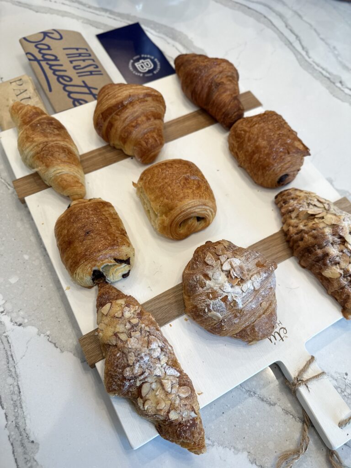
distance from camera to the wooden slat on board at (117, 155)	63.5 centimetres.
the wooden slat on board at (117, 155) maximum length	29.9 centimetres.
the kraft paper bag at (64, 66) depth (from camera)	69.1 centimetres.
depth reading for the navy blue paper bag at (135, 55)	72.9 centimetres.
